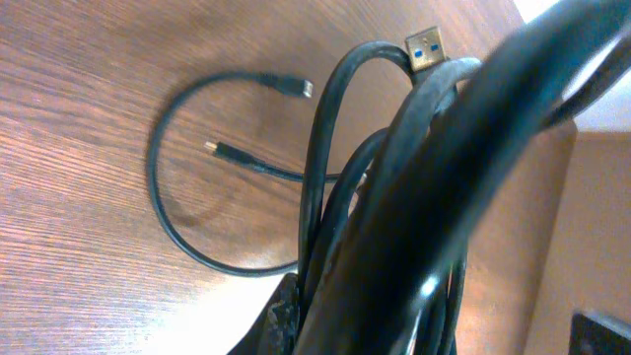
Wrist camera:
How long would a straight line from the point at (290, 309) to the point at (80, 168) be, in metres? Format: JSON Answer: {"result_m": 0.176}
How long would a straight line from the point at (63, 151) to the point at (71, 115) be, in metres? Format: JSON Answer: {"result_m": 0.020}
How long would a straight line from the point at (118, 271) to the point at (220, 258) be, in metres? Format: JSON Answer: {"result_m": 0.067}
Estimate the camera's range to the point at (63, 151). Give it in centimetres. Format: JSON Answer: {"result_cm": 17.8}
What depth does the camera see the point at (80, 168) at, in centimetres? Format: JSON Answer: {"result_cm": 18.4}
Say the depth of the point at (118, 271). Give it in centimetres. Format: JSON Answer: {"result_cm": 20.2}
